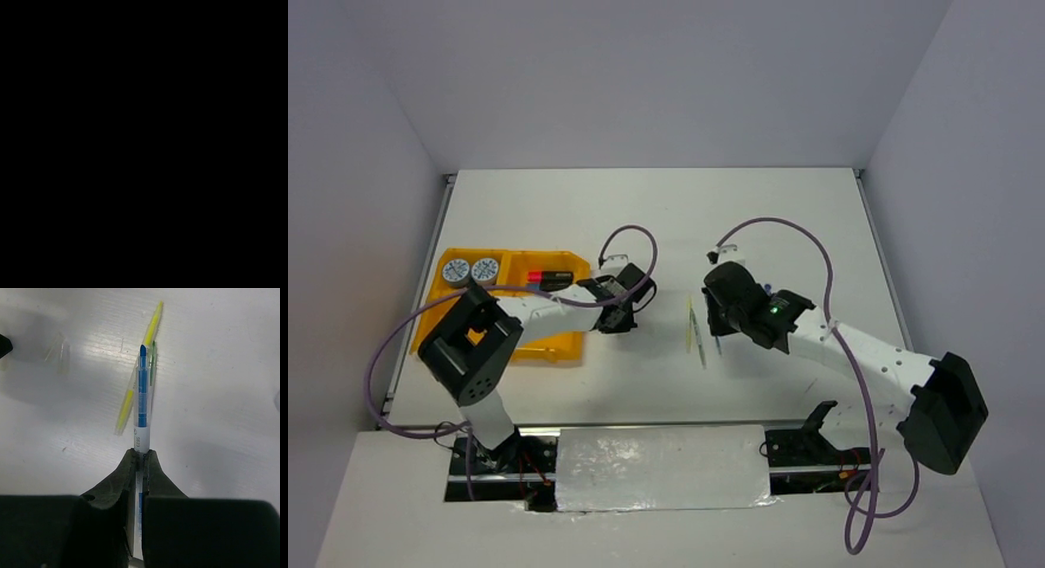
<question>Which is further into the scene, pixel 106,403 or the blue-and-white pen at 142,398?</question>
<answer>pixel 106,403</answer>
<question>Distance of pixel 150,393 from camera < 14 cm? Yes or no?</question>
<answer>No.</answer>
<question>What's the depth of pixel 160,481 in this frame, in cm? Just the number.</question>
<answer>9.3</answer>
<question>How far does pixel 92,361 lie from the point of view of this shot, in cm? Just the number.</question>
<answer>25.1</answer>
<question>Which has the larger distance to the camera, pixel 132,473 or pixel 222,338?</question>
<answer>pixel 222,338</answer>
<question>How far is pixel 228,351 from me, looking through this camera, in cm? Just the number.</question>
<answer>22.5</answer>
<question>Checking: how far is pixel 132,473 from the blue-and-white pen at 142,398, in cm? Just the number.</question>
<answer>4.6</answer>
